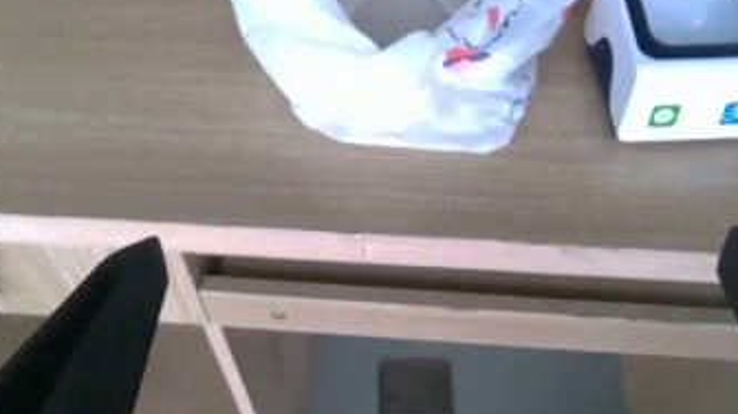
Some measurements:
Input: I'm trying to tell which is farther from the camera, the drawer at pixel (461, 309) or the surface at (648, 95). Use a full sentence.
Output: In terms of distance to the camera, between the drawer at pixel (461, 309) and the surface at (648, 95) the larger belongs to the drawer at pixel (461, 309).
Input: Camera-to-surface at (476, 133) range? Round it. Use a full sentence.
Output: The depth at the surface at (476, 133) is 44 centimeters.
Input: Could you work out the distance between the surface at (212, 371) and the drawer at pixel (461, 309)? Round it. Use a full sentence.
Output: The surface at (212, 371) and the drawer at pixel (461, 309) sit about 58 centimeters from each other.
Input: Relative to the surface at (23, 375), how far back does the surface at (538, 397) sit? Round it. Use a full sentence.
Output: With the surface at (23, 375) set to zero depth, the surface at (538, 397) sits at 100 centimeters.
